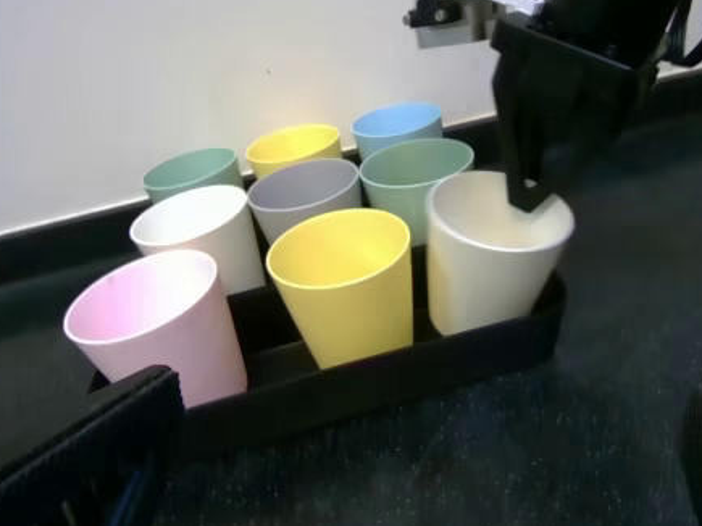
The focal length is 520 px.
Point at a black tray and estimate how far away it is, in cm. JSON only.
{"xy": [381, 383], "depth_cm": 28.0}
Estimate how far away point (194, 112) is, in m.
0.458
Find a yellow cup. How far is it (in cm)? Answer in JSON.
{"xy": [342, 284], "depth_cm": 24.4}
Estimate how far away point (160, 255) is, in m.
0.295
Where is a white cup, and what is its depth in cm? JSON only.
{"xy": [488, 270], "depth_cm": 26.1}
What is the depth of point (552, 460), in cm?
24.8
